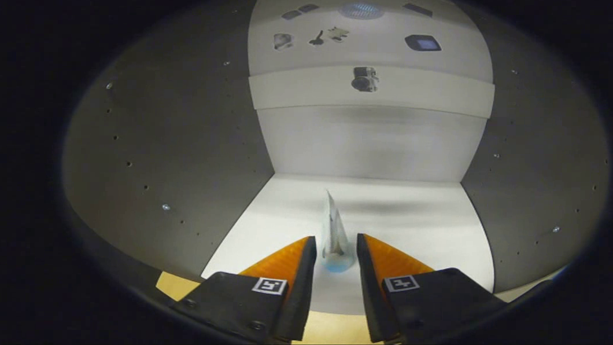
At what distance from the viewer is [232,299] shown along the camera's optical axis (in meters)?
0.059

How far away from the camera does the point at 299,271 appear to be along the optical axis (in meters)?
0.094

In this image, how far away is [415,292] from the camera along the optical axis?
0.055m

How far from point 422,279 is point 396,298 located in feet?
0.063

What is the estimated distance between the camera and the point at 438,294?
4.8 centimetres

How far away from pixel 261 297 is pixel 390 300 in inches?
2.13

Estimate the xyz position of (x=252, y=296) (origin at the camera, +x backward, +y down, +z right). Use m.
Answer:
(-0.063, 0.060, -0.026)

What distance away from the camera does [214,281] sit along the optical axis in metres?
0.070

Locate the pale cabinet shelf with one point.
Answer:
(412, 220)

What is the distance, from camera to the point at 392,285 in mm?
64

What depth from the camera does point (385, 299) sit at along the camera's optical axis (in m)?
0.059

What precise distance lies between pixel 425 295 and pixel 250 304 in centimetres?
7.3

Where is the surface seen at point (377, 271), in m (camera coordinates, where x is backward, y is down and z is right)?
(-0.085, 0.062, 0.037)

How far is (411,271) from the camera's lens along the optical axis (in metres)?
0.077
